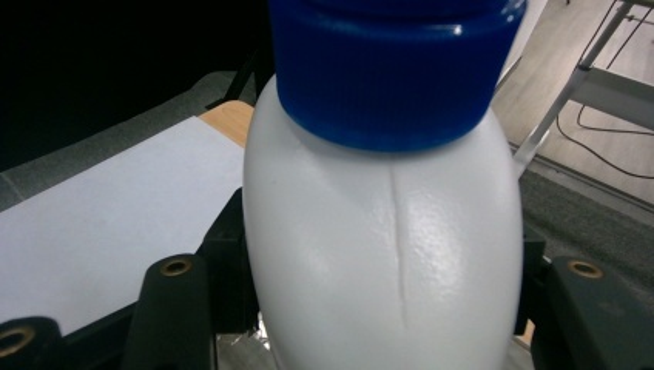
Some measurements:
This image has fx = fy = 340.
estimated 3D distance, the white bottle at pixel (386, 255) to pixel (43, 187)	1.53 meters
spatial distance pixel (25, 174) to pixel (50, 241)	1.22 meters
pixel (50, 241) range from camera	0.33 meters
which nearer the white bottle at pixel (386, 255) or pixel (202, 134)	the white bottle at pixel (386, 255)
